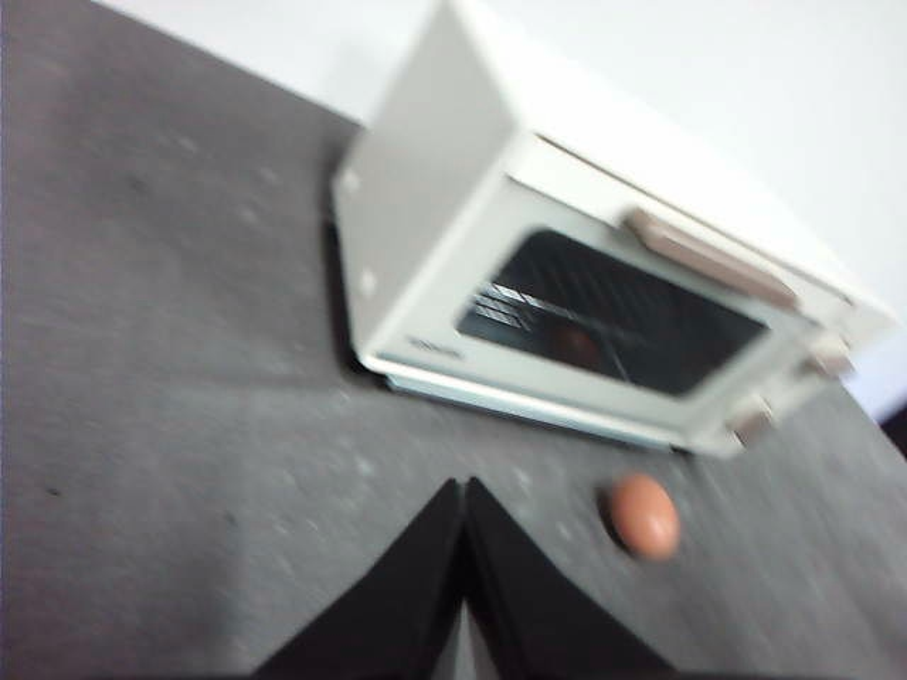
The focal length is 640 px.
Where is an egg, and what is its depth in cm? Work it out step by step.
Position in the image: (645, 514)
Endpoints: (616, 532), (672, 504)
Size in the image = sqrt((672 - 616)^2 + (532 - 504)^2) = 63 px
Physical size: about 4.5 cm
Distance = focal length * physical size / size in the image = 640 * 4.5 / 63 = 45.7 cm
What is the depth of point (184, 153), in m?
0.497
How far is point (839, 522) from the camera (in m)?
0.679
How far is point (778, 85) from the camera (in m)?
0.790
